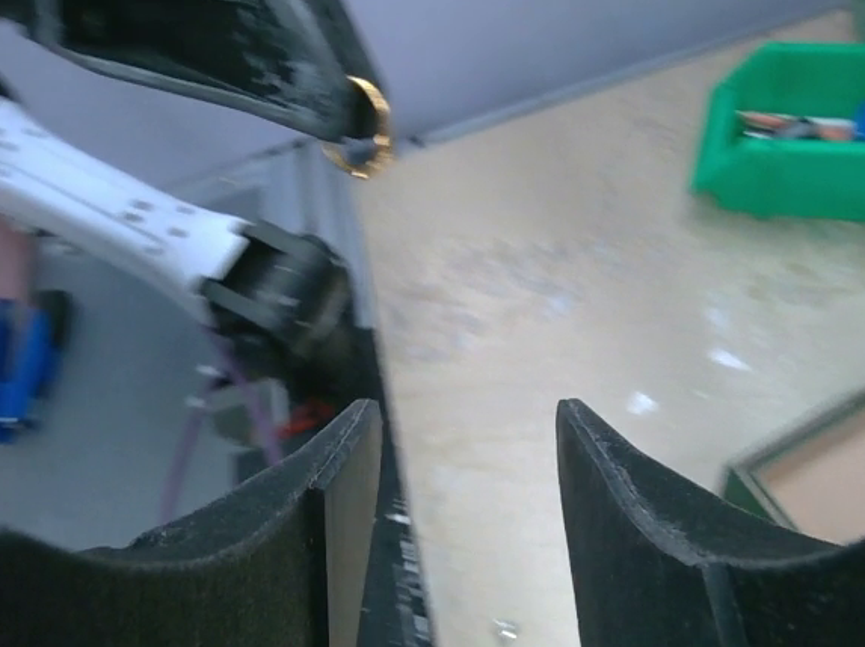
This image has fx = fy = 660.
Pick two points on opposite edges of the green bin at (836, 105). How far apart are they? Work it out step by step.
True size ≈ 13.4 cm
Endpoints: (835, 217), (837, 44)
Size in the image = √((837 - 835)² + (217 - 44)²) = 173 px
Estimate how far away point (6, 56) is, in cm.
58.4
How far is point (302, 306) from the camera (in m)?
0.420
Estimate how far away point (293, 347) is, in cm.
41.7
